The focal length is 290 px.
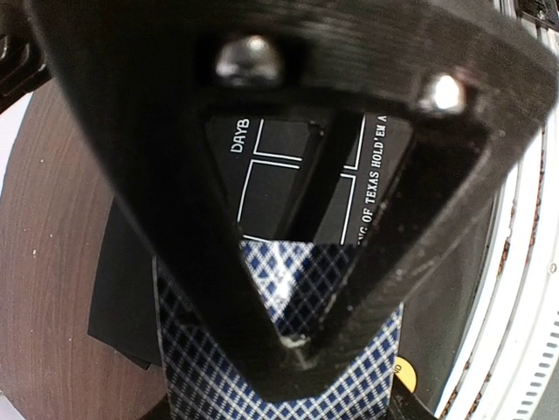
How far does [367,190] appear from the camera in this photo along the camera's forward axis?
0.25 m

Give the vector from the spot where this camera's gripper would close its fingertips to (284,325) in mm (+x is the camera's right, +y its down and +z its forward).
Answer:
(-2, -29, -31)

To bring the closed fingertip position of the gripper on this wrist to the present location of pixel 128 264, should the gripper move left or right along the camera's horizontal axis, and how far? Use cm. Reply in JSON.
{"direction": "left", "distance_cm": 16.9}

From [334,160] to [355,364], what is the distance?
6.0 cm

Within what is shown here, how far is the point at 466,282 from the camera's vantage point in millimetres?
215

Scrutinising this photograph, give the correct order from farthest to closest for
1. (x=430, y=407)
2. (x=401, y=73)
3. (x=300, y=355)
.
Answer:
(x=430, y=407) > (x=300, y=355) > (x=401, y=73)

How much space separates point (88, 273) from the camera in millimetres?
297

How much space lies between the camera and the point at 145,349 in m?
0.26

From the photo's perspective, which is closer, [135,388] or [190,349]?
[190,349]

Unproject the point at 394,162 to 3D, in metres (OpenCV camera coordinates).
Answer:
(0.093, -0.049, 0.244)

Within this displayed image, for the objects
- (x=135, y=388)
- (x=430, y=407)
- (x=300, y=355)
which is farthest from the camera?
(x=135, y=388)

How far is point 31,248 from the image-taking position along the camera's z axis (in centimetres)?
32.4

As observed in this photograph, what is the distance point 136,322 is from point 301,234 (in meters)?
0.26

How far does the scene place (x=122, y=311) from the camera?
0.880ft

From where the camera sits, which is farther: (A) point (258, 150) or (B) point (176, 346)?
(A) point (258, 150)

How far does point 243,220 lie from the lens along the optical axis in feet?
0.87

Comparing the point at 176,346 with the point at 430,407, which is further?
the point at 430,407

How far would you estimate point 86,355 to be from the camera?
29.0cm

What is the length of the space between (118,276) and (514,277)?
1.309 feet

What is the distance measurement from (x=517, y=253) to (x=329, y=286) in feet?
0.84

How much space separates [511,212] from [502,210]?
1.1cm

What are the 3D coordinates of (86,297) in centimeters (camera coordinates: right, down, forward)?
(-24.8, 9.6, 29.5)

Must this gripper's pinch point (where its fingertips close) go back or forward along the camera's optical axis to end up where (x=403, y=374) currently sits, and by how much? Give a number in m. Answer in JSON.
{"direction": "forward", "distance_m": 0.124}

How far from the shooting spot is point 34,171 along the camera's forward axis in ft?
1.11

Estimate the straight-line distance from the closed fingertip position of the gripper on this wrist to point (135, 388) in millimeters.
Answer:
291

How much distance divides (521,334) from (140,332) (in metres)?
0.39

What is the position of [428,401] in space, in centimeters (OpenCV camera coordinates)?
(12.4, 16.1, 20.6)
